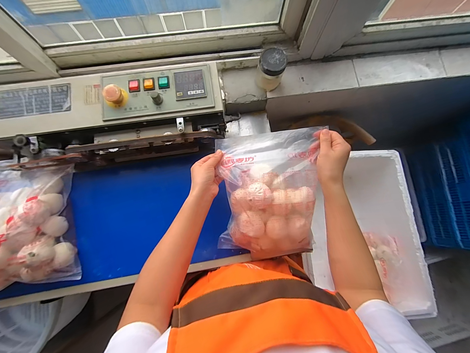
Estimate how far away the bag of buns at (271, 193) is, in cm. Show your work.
Edge pixels: (270, 132), (270, 258)
Actual size ≈ 28.4 cm
Size in pixels = 258 - 132 = 126 px
Focal length ≈ 200 px
Distance = focal length × actual size / size in pixels = 200 × 28.4 / 126 = 45.1 cm
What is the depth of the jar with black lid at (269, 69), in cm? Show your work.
Edge pixels: (279, 48), (264, 90)
Actual size ≈ 14.4 cm
Size in pixels = √((279 - 264)² + (90 - 48)²) = 45 px
Distance = focal length × actual size / size in pixels = 200 × 14.4 / 45 = 64.0 cm
